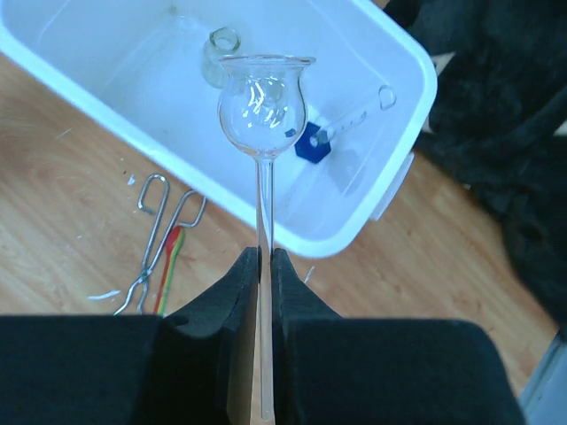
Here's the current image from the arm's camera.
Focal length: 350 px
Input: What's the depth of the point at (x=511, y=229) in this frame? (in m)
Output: 0.473
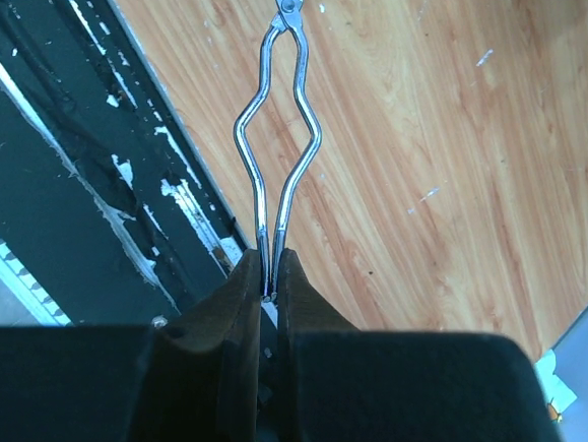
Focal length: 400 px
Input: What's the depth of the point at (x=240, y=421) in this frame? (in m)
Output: 0.070
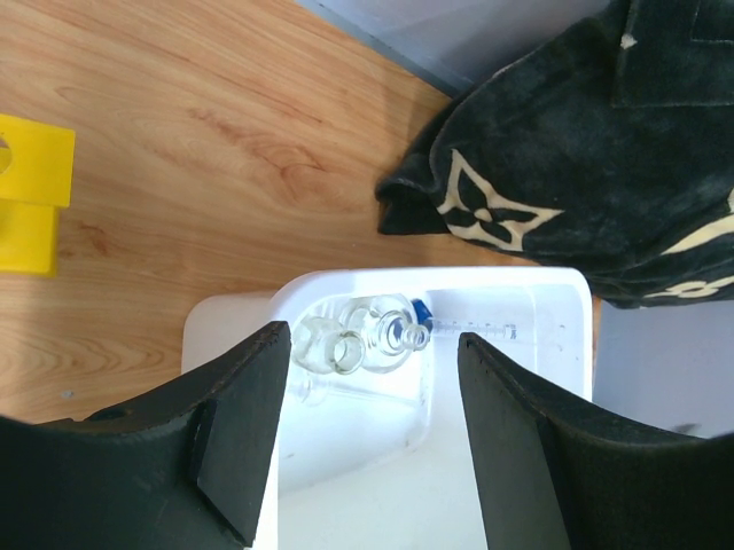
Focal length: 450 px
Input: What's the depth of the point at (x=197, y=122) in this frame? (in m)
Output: 0.348
